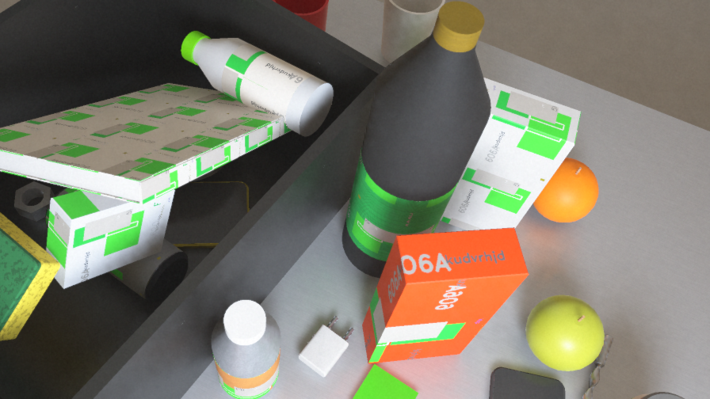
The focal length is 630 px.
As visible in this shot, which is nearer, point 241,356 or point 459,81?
point 459,81

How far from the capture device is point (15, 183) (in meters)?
0.644

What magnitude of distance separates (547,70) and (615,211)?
21.6cm

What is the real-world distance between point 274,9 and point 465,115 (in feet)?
0.789

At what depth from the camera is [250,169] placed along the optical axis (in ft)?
2.257

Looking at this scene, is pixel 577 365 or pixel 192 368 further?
pixel 577 365

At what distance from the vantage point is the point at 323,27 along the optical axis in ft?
2.481

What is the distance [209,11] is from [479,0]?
69.27 inches

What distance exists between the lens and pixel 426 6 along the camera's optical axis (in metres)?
0.772

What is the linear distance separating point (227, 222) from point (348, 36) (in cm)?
31.6

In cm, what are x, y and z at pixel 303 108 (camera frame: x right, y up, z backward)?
(-4.5, 8.0, -54.8)

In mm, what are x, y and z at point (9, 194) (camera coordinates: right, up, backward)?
(-350, 5, -637)

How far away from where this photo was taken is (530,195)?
1.963 feet

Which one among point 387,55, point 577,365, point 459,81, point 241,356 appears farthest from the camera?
point 387,55

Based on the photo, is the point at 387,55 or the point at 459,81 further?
the point at 387,55

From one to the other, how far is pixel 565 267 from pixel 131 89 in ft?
1.723

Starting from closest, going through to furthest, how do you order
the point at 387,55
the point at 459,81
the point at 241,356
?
the point at 459,81 < the point at 241,356 < the point at 387,55

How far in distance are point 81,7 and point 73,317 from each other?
294mm

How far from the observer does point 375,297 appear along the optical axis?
54.0 cm

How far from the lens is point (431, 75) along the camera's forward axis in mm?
422

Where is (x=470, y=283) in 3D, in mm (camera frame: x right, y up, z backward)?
(82, -60, -449)

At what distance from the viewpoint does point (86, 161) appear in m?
0.428

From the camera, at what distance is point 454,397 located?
0.589m
